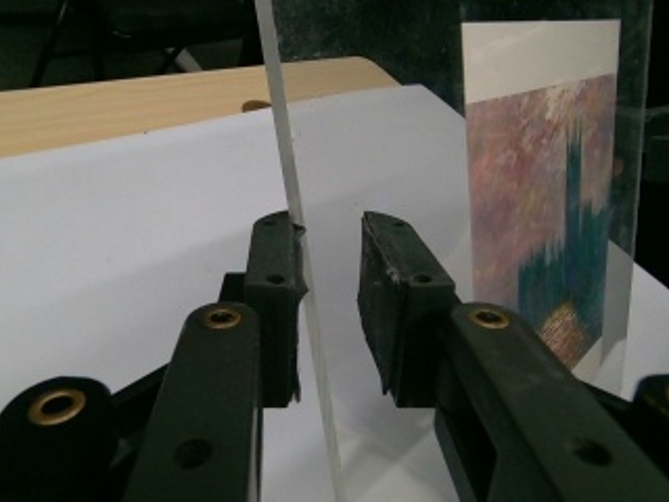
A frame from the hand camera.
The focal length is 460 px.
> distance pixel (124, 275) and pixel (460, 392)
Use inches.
My estimate is 10.1 in.
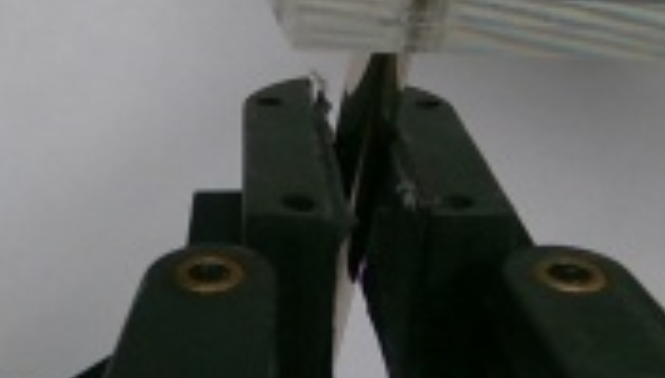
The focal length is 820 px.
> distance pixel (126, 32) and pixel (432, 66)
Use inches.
My estimate is 3.4 in.
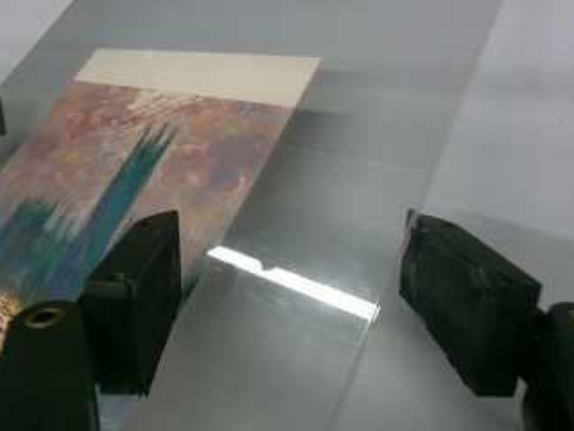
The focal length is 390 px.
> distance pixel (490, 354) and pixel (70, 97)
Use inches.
My estimate is 7.7 in.
